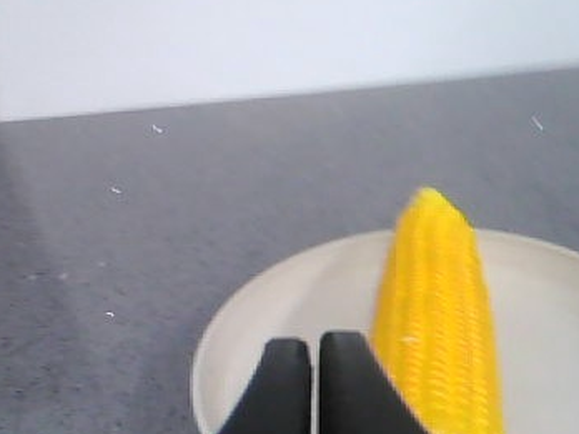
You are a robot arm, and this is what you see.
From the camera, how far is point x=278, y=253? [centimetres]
about 45.9 cm
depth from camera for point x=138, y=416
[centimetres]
about 35.0 cm
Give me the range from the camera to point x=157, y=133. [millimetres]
about 621 mm
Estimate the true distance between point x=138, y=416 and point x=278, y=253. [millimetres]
about 138 mm
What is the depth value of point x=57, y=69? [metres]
about 0.677 m
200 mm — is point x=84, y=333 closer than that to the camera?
no
